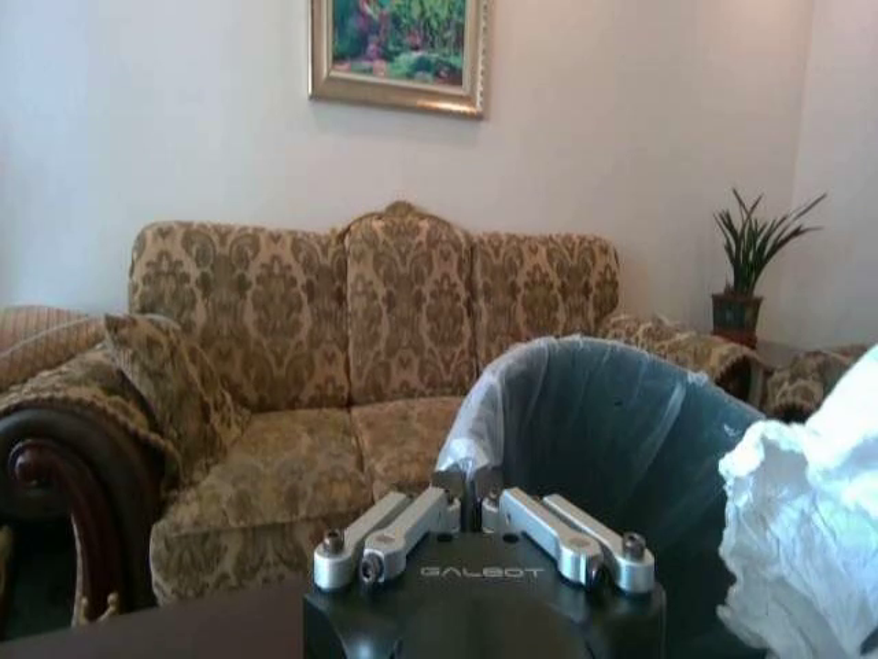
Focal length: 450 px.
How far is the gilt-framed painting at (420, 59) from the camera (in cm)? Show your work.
Real size ≈ 79.4 cm
Edge pixels: (312, 59), (486, 59)
Size in pixels = 486 - 312 = 174 px
Depth = focal length * real size / size in pixels = 450 * 79.4 / 174 = 205.3 cm
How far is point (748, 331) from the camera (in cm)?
254.1
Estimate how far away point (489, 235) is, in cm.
198.0
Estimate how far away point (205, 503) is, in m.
1.08
